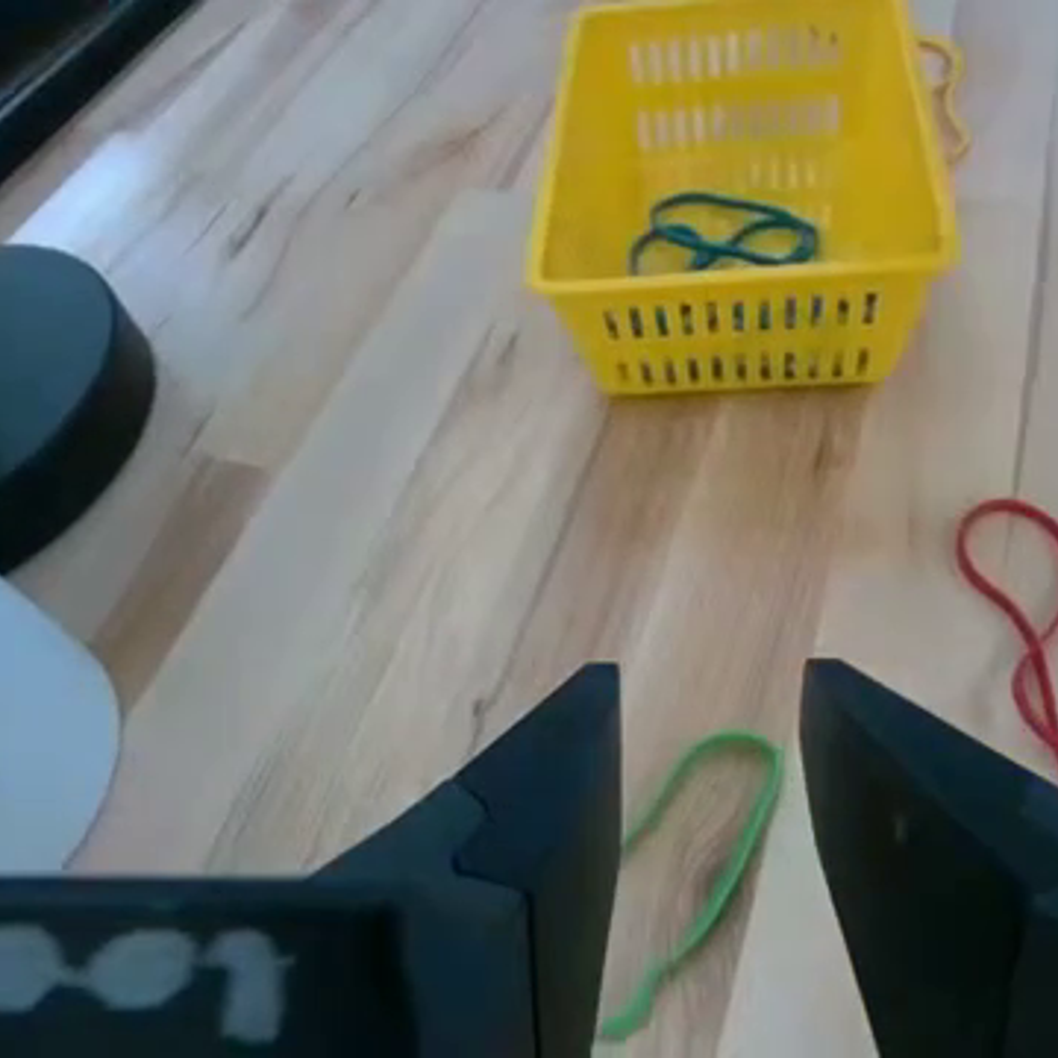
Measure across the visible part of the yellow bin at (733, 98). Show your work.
Physical size: about 11.5 cm
Opposite edges: (539, 196), (950, 196)
Size in pixels = 950 - 539 = 411 px
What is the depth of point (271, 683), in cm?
26.0
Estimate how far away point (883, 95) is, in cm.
31.6
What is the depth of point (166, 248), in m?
0.385
